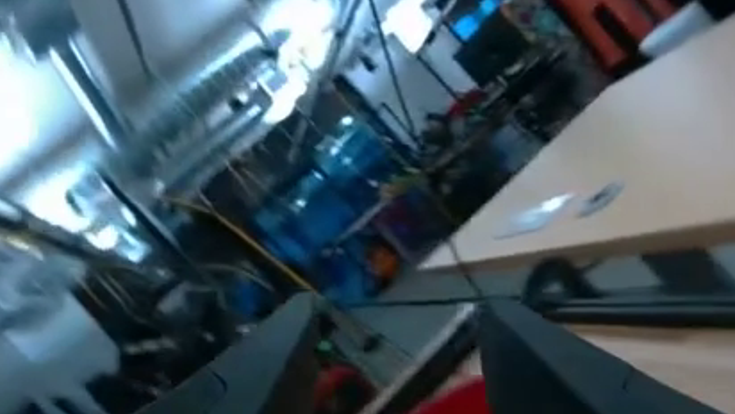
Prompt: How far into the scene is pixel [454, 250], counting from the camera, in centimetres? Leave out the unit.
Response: 126

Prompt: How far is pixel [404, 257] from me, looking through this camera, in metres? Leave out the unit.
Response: 5.33

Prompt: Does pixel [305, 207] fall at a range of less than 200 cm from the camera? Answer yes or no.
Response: no

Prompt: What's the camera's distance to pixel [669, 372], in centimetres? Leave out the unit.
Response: 45

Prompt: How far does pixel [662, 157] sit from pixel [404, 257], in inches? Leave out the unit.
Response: 180

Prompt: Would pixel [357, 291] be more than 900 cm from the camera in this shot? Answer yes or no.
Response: no

